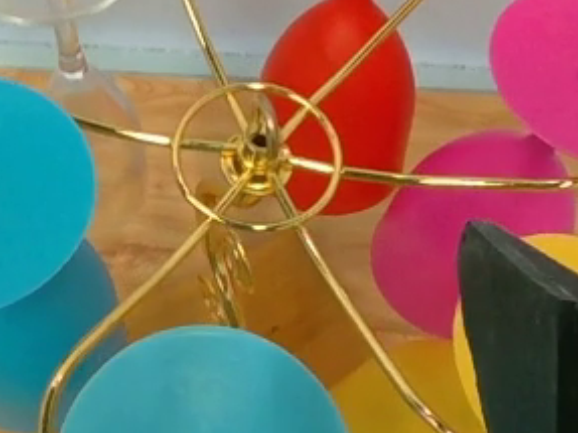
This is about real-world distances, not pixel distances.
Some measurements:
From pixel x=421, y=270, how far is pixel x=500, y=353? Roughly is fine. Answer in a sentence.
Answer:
The direct distance between pixel x=421, y=270 and pixel x=500, y=353 works out to 27 cm.
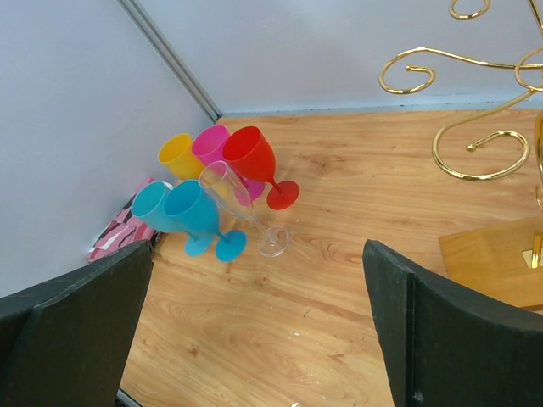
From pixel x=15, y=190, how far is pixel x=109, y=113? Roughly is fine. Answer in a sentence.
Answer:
The direct distance between pixel x=15, y=190 and pixel x=109, y=113 works out to 27 cm.
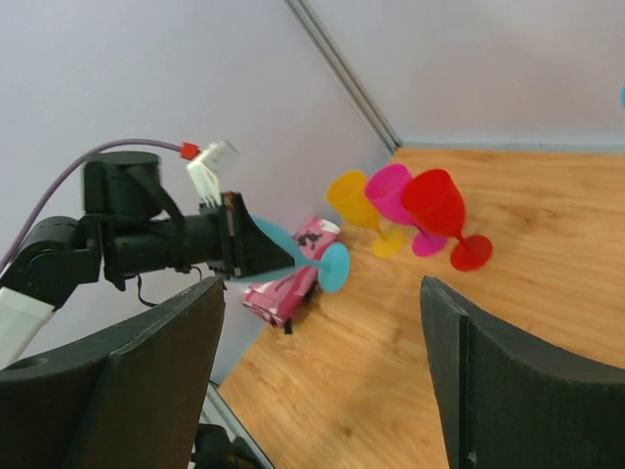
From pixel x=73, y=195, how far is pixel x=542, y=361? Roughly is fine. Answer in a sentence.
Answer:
The direct distance between pixel x=73, y=195 and pixel x=542, y=361 works out to 81 cm.
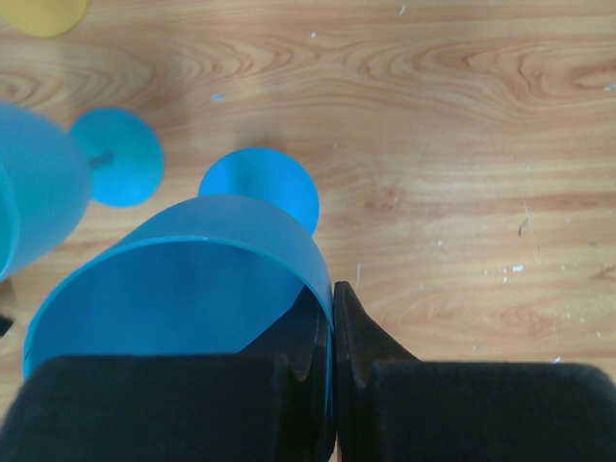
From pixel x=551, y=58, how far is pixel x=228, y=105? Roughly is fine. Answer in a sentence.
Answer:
The direct distance between pixel x=551, y=58 and pixel x=228, y=105 works out to 24 cm.
